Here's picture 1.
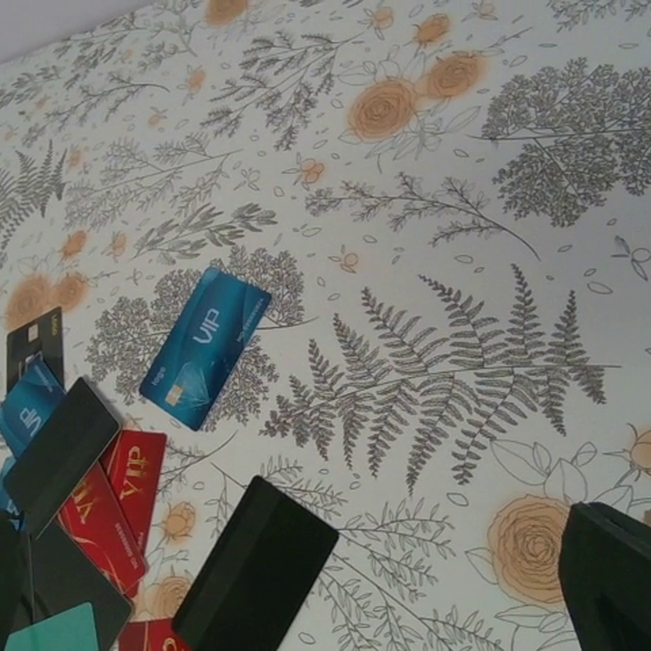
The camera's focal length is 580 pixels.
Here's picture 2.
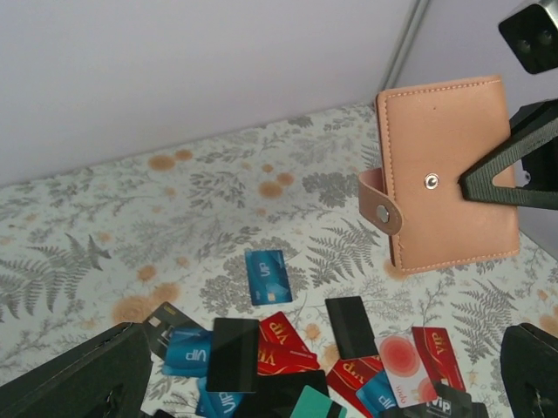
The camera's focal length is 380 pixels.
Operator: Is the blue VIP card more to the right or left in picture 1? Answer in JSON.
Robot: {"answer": "left"}
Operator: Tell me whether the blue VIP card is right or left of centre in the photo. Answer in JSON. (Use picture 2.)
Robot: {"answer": "left"}
